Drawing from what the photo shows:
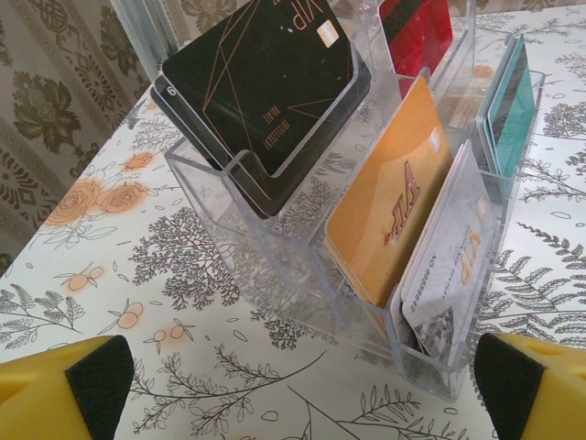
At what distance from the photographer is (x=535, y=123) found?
0.762 feet

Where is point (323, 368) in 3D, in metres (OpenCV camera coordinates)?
(0.012, 0.065, 0.156)

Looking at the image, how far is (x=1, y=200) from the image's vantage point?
0.915 ft

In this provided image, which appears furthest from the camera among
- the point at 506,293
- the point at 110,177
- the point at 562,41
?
the point at 562,41

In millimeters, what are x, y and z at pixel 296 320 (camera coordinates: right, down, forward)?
(0, 48, 172)

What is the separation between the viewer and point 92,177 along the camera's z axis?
0.894ft

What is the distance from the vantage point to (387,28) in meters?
0.162

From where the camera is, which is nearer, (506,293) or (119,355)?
(119,355)

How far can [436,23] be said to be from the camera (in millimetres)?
202

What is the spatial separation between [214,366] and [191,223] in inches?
3.67

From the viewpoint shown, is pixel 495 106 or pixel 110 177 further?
pixel 110 177

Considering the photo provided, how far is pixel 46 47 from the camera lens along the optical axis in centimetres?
31.1

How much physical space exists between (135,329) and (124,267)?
0.145 feet

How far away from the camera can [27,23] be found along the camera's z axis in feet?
0.966

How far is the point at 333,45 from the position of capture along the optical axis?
5.92 inches

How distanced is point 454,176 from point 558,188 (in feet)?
0.323

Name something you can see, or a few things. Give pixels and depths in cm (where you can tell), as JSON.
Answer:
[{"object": "credit cards", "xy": [394, 211], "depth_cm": 12.5}, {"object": "clear rack", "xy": [275, 266]}]

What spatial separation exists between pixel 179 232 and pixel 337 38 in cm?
14.2
